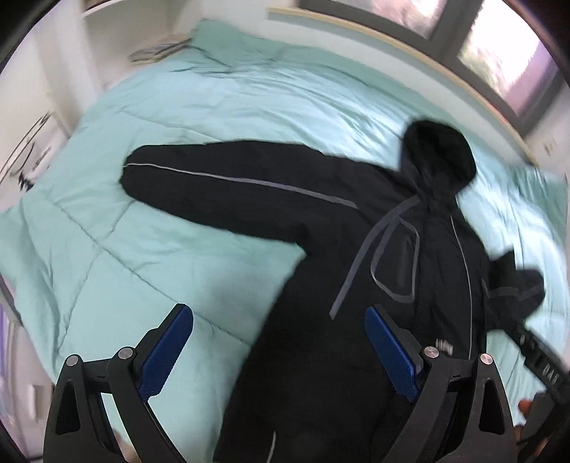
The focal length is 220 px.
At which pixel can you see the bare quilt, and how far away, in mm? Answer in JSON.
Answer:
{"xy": [107, 221], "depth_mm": 326}

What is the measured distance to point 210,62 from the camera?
0.599 m

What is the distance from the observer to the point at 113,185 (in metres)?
0.356

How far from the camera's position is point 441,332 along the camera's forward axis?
340 millimetres

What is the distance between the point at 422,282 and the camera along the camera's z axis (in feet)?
1.258

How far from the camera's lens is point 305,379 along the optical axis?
0.915 feet

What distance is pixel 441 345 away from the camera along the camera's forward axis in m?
0.325

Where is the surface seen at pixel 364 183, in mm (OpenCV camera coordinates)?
(185, -125, 449)

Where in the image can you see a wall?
[21, 78]

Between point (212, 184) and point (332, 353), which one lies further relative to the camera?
point (212, 184)

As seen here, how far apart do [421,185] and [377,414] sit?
0.522 metres

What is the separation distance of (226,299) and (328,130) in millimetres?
454

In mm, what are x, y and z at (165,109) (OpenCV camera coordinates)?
(-316, -359, 463)

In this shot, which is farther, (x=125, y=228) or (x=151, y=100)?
(x=151, y=100)

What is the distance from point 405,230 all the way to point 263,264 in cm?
31.5

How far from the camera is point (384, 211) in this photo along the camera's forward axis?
0.431 metres

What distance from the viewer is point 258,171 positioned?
1.359 feet

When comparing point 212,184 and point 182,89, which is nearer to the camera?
point 212,184

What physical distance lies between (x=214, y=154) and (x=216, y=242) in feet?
0.641
